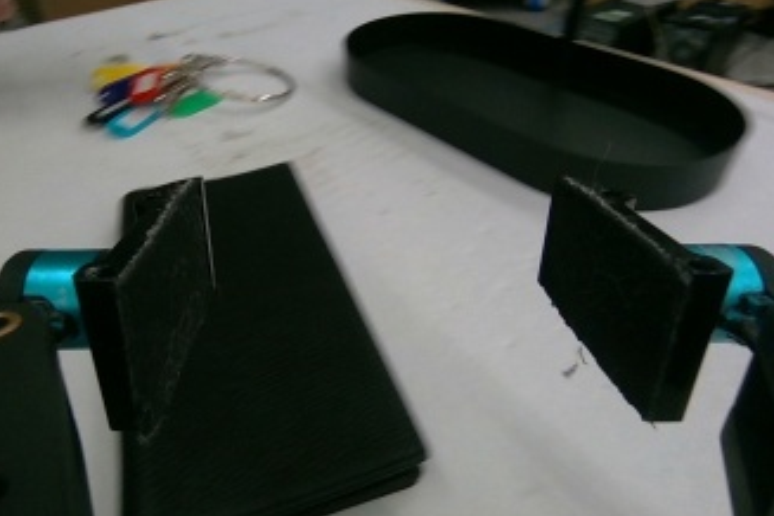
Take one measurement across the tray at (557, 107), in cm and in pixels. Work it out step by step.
True span ≈ 24.5 cm
Edge pixels: (349, 60), (728, 161)
Span in pixels = sqrt((728 - 349)^2 + (161 - 60)^2) = 392 px
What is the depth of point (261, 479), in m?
0.158
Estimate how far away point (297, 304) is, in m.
0.213
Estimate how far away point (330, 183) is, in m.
0.309
